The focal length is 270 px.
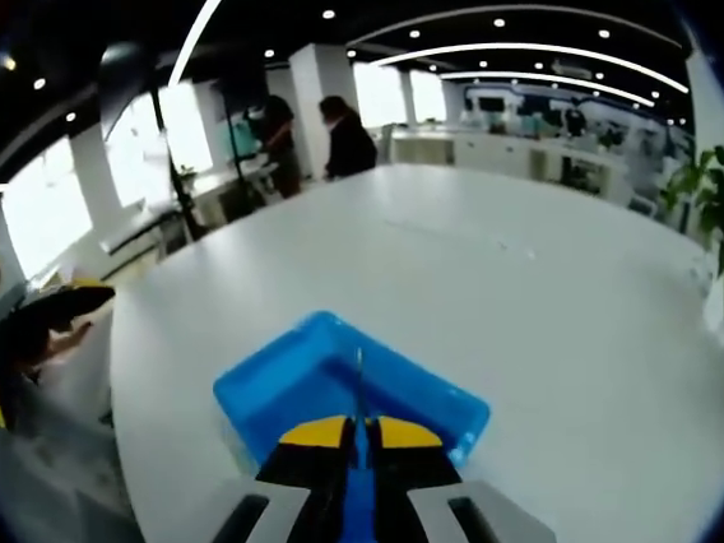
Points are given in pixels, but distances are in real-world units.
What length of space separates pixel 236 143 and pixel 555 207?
188.5 centimetres

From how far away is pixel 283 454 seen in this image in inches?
2.70

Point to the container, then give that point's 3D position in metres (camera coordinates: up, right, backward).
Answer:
(329, 374), at (-0.096, -0.030, -0.238)

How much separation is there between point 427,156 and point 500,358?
313.9 centimetres

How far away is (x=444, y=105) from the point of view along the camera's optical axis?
480.8 centimetres

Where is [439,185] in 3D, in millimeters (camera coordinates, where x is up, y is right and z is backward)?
(256, 227, -750)

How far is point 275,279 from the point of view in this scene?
0.409 metres

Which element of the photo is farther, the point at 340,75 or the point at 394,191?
the point at 340,75

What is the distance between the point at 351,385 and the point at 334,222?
0.420 m

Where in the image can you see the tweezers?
(358, 379)

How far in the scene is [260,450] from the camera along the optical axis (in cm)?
13.9

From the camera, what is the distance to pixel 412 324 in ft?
0.938

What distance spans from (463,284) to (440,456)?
287 millimetres

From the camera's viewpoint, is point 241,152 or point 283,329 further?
point 241,152

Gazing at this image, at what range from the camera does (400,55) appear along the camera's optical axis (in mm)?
3597

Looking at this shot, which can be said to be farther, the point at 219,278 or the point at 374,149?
the point at 374,149

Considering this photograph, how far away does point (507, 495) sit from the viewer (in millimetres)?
118

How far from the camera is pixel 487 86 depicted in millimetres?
4203

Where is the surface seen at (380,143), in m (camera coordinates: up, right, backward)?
(0.874, 0.127, -1.696)
